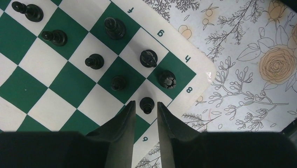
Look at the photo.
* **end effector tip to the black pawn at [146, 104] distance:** 0.3 in.
